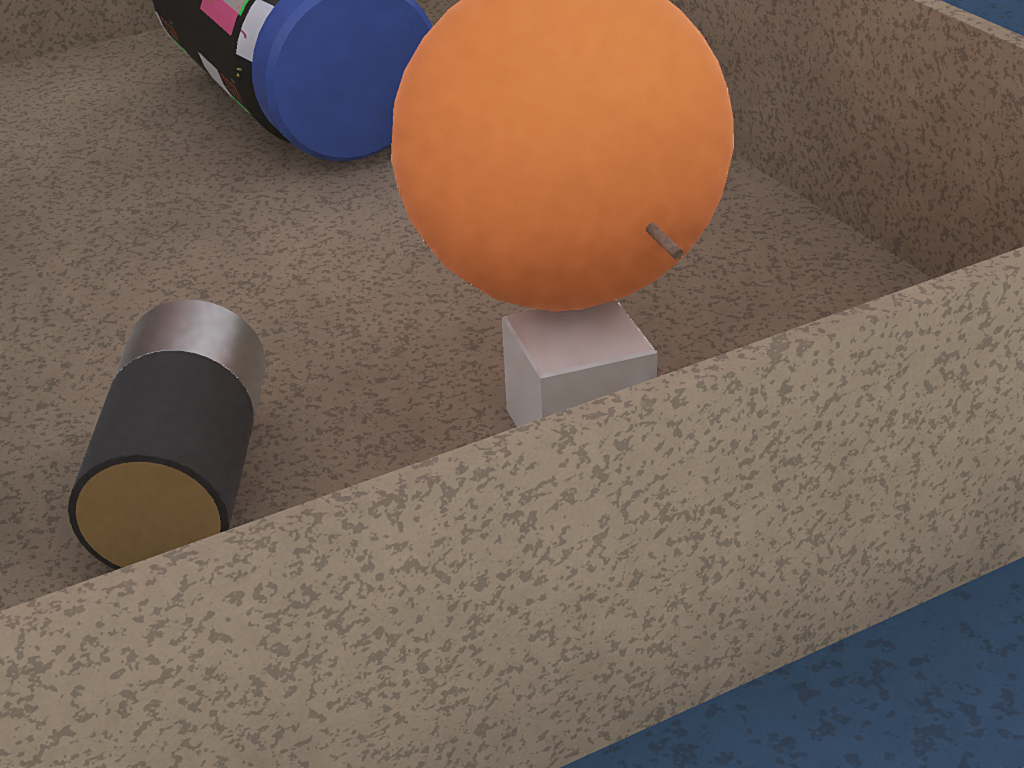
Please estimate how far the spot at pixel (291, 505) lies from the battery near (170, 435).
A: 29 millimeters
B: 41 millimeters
B
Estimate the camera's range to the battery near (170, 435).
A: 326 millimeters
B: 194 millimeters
A
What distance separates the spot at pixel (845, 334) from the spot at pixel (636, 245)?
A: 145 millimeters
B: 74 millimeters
B
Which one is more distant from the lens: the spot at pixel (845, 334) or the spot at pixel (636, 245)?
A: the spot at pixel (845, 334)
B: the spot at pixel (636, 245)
B
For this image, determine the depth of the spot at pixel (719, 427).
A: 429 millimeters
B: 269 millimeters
B
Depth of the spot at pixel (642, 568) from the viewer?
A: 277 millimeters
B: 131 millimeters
A
